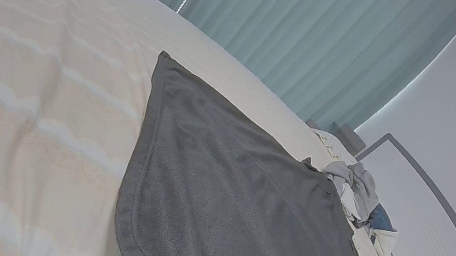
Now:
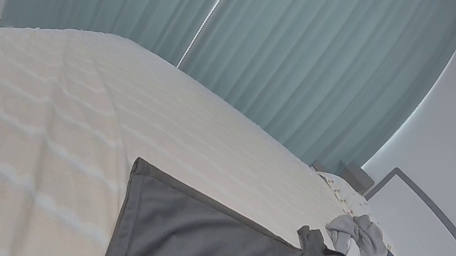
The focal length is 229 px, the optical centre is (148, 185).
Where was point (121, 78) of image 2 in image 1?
[127, 6]
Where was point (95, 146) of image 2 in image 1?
[113, 45]
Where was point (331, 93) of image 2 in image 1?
[330, 53]
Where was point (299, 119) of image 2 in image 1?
[297, 75]
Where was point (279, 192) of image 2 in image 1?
[280, 129]
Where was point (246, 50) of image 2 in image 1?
[248, 2]
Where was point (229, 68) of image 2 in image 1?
[229, 18]
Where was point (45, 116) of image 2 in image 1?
[62, 15]
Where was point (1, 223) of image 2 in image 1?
[28, 79]
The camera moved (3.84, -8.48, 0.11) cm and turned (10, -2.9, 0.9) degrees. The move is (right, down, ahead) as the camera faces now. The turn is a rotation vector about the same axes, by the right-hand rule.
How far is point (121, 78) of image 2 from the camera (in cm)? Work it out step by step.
Match in image 1: (127, 6)
Lens distortion: too large to triangulate
Depth: about 58.2 cm
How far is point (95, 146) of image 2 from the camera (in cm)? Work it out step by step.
Match in image 1: (113, 45)
Lens distortion: too large to triangulate
Depth: about 31.0 cm
